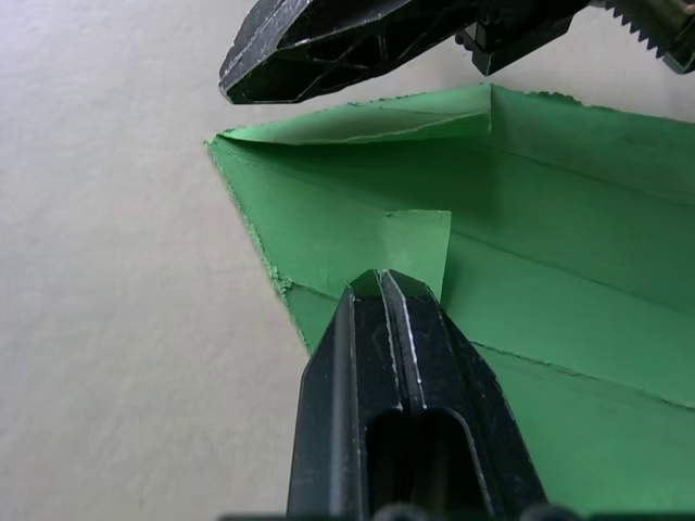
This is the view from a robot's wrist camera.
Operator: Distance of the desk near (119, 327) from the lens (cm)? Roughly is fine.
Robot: 9
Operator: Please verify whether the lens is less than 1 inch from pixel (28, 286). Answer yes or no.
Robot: No
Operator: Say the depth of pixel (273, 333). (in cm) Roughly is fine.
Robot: 10
